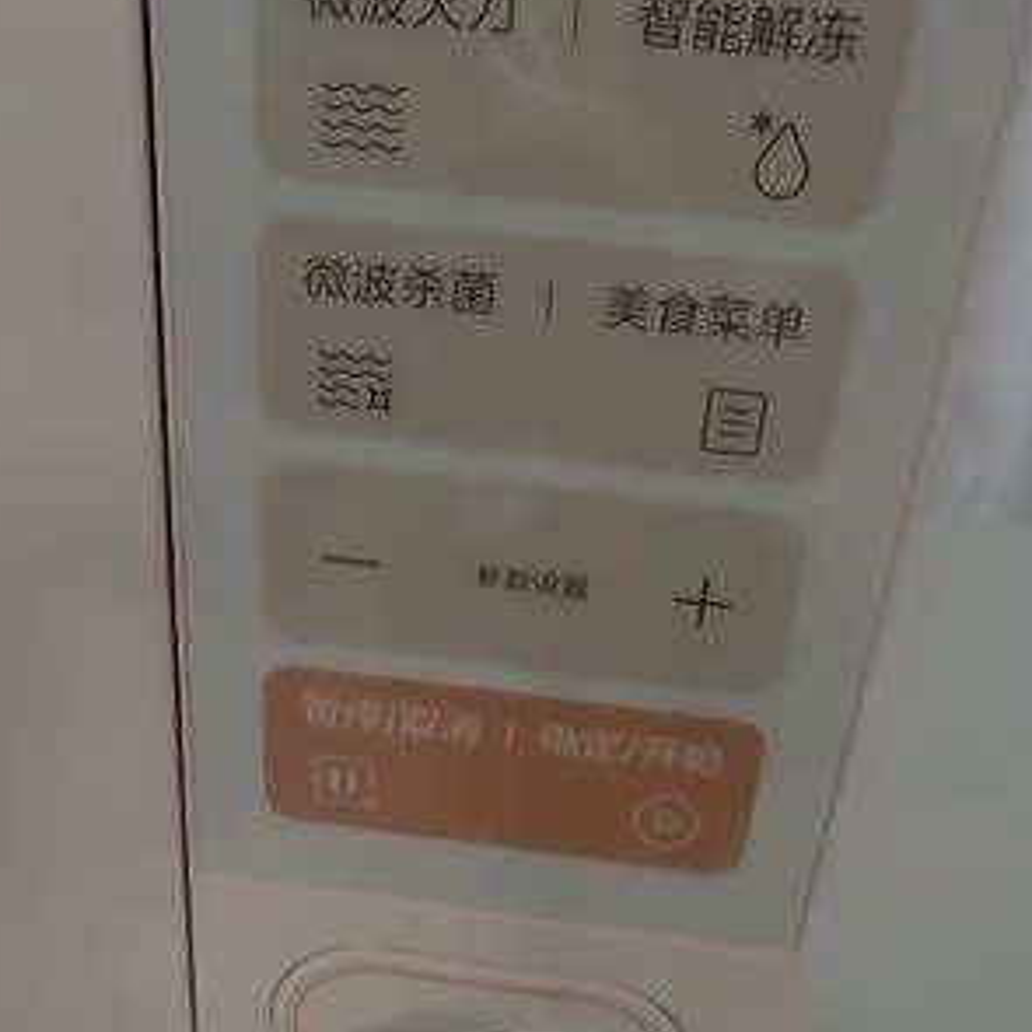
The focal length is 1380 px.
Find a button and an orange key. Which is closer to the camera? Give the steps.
Button: pixel (393, 1023), depth ≈ 19.0 cm
Orange key: pixel (512, 767), depth ≈ 16.5 cm
Depths: 16.5 < 19.0
Answer: orange key
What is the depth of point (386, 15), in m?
0.125
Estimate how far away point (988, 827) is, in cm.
30.4
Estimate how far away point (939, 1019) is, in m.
0.255
